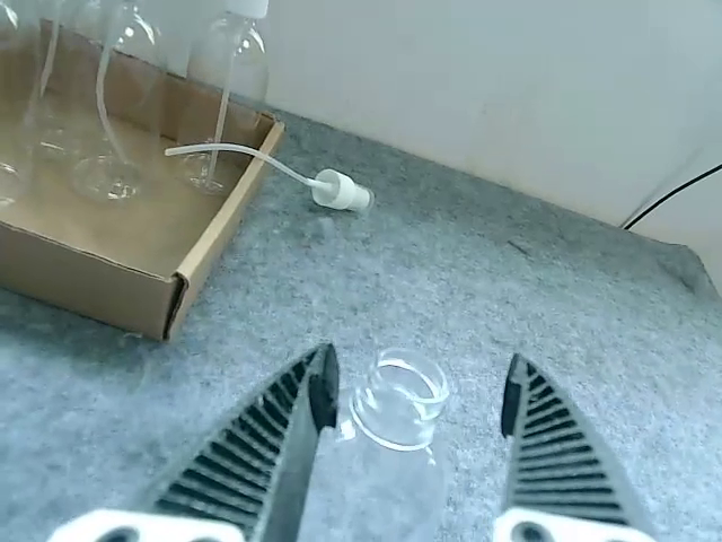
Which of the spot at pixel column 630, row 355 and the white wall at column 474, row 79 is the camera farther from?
the white wall at column 474, row 79
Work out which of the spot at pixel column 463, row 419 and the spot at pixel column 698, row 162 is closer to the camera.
the spot at pixel column 463, row 419
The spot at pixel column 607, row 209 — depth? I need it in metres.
about 0.628 metres
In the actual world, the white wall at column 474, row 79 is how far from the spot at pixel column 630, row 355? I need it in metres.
about 0.310 metres
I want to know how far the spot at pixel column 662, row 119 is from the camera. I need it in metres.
about 0.547 metres
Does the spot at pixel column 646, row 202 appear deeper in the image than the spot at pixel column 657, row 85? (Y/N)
Y
